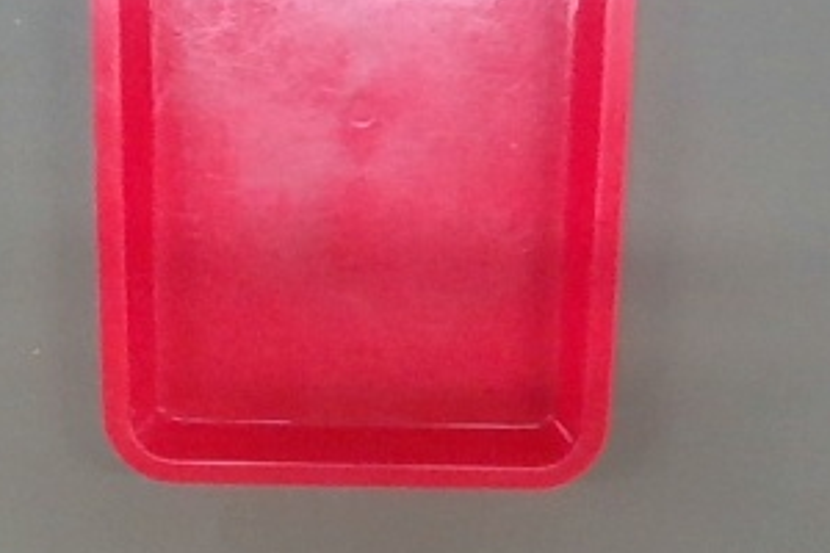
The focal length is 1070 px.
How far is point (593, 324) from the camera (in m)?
0.557
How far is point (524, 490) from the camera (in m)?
0.594
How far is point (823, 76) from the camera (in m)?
0.554
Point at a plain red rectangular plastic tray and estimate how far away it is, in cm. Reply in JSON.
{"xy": [363, 26], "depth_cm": 55.0}
